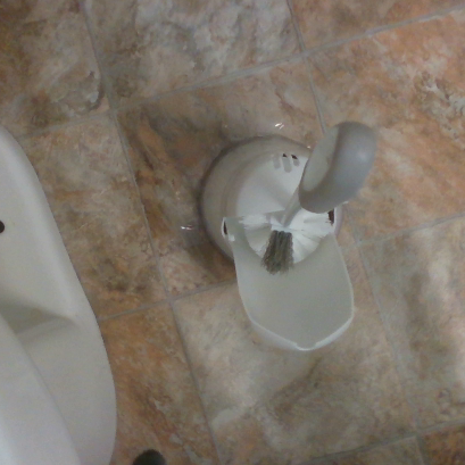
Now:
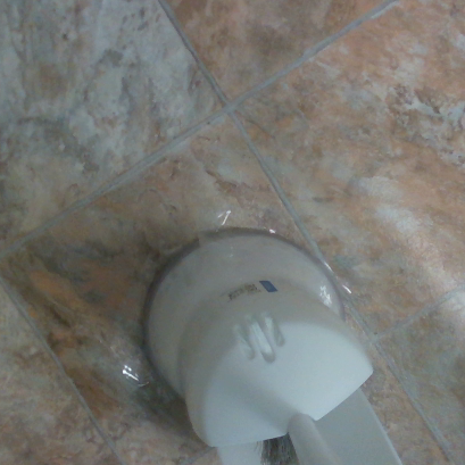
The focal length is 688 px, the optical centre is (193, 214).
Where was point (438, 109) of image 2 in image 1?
[448, 96]
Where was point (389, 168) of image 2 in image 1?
[402, 126]
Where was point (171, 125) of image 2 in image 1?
[261, 54]
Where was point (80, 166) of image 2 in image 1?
[192, 64]
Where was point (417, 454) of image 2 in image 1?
[366, 335]
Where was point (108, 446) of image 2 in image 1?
[155, 258]
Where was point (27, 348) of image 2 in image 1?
[120, 176]
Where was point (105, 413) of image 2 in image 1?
[159, 235]
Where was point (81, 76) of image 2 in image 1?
[212, 5]
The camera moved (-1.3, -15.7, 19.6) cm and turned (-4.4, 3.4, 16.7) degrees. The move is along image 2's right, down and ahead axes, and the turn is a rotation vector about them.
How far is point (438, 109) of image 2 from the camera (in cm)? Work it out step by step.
In image 1: (448, 96)
Lens distortion: small
With the camera's turn undone = (448, 96) rotated by (4.4, -3.4, -16.7) degrees = (356, -19)
Parallax in y = -19 - 109 = -128 px
Pixels from centre = -19 - 214 = -233 px
Depth = (focal length · move down - pixels from centre · move ahead) / parallax = (688 · (-15.7) - (-233) · 19.6) / (-128) = (-10801.6 - (-4566.8)) / (-128) = -6234.8 / (-128) = 48.7 cm
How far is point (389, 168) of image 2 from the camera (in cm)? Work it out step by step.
In image 1: (402, 126)
Lens distortion: small
With the camera's turn undone = (402, 126) rotated by (4.4, -3.4, -16.7) degrees = (320, 23)
Parallax in y = 23 - 168 = -145 px
Pixels from centre = 23 - 214 = -191 px
Depth = (focal length · move down - pixels from centre · move ahead) / parallax = (688 · (-15.7) - (-191) · 19.6) / (-145) = (-10801.6 - (-3743.6)) / (-145) = -7058 / (-145) = 48.7 cm
